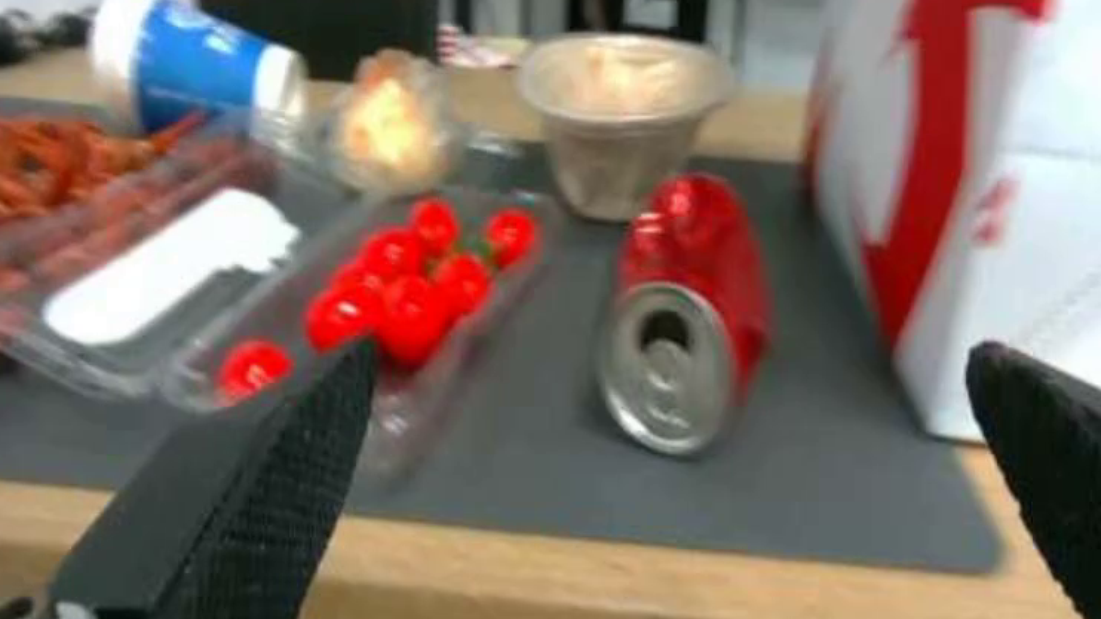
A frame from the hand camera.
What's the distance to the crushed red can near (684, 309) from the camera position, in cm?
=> 27.5
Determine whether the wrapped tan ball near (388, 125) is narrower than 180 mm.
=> yes
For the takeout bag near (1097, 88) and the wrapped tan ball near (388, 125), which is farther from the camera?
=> wrapped tan ball
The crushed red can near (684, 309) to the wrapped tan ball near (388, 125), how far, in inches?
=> 11.3
